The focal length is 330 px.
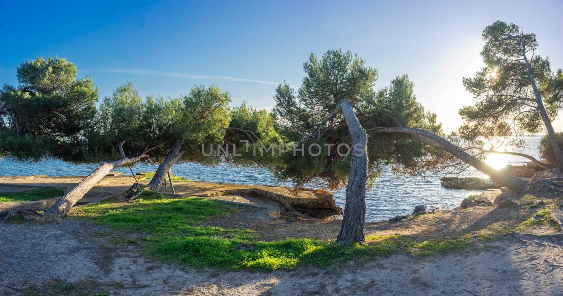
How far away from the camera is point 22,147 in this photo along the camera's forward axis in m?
15.3

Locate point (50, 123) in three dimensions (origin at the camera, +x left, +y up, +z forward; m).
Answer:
(11.79, 1.23, 16.92)

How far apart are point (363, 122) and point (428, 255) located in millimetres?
9544

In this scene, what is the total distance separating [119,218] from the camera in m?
10.0

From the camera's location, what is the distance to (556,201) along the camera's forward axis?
851 cm

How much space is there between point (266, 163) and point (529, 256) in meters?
12.6

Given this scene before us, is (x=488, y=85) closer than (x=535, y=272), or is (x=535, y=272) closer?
(x=535, y=272)

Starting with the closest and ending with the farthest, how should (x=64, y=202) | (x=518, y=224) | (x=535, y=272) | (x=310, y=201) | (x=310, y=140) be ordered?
(x=535, y=272)
(x=518, y=224)
(x=64, y=202)
(x=310, y=140)
(x=310, y=201)

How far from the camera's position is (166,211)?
11391mm

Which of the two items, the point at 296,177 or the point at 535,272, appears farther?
the point at 296,177

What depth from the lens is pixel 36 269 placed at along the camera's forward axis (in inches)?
225

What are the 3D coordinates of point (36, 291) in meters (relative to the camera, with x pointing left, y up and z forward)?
(3.57, -2.09, 4.82)

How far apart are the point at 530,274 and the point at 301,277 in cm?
332

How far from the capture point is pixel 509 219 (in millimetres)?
8242

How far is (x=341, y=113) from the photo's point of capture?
13766 mm

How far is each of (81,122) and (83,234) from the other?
1131 centimetres

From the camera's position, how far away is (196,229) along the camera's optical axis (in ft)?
29.5

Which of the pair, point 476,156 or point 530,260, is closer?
point 530,260

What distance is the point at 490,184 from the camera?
30.0 metres

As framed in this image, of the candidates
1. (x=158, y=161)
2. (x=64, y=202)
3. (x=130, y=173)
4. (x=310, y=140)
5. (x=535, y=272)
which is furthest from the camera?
(x=130, y=173)

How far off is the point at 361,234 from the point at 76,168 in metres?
52.8

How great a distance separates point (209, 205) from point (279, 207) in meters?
3.82

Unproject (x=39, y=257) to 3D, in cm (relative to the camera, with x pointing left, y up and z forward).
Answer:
(462, -209, 632)
